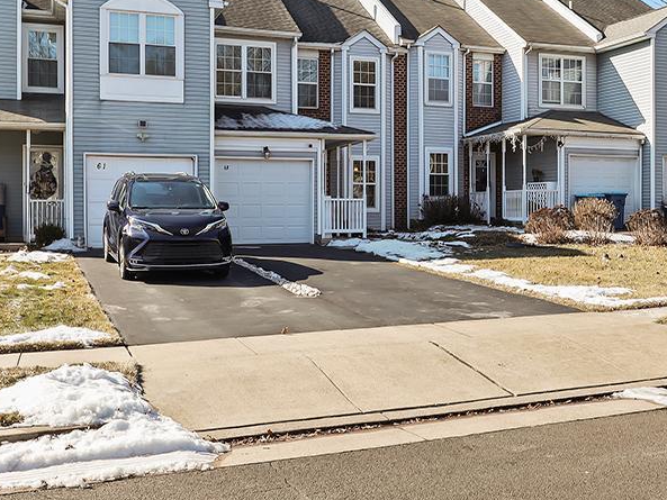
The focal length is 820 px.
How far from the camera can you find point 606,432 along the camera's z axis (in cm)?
630

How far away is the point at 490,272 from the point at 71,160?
35.2 feet

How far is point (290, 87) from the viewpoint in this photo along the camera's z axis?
80.8 ft

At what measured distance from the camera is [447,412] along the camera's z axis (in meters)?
7.09

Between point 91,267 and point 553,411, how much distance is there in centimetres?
1125

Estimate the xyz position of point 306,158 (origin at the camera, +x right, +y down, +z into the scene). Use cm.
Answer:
(-70, -245, 2201)

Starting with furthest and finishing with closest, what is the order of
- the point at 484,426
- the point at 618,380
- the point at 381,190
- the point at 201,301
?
the point at 381,190, the point at 201,301, the point at 618,380, the point at 484,426

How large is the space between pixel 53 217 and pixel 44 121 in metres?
2.56

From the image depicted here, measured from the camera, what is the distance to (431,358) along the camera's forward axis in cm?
855

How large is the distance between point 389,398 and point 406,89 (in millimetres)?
20011

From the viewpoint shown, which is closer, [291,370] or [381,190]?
[291,370]

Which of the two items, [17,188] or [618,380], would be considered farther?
[17,188]

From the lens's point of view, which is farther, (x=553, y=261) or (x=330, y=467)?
(x=553, y=261)

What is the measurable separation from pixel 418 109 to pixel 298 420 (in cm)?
2063

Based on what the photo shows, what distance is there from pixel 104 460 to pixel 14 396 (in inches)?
56.9

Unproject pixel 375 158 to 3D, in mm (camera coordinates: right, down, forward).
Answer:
(1333, -2898, 25852)

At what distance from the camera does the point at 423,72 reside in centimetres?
2629

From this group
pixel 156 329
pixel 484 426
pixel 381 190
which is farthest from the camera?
pixel 381 190

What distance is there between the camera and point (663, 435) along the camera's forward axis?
6123mm

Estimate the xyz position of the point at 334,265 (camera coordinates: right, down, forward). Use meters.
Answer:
(0.04, 0.31, 16.71)

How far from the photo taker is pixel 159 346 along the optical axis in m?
9.23

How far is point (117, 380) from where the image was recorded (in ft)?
24.3

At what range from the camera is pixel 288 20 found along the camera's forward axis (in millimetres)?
24423
